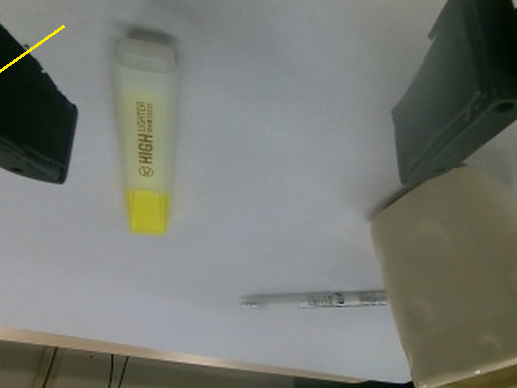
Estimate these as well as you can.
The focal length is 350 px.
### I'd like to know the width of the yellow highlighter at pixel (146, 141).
24 millimetres

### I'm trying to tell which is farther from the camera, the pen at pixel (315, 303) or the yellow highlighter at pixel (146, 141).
the pen

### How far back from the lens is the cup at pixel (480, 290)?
159 millimetres

